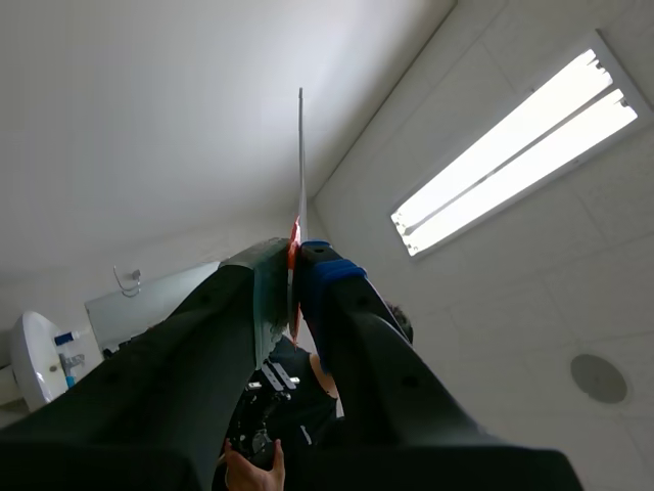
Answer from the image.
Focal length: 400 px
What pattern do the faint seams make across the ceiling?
The seams form a grid of straight lines dividing the ceiling into panels.
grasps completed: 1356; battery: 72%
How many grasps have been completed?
1356 grasps
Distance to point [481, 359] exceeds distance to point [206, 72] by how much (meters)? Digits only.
0.55
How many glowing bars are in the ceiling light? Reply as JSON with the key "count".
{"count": 2}
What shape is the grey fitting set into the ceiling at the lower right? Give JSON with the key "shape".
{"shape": "round"}
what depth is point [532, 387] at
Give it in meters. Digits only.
1.61
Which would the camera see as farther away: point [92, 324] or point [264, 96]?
point [92, 324]
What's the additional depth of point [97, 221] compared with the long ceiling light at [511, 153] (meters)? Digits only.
0.44
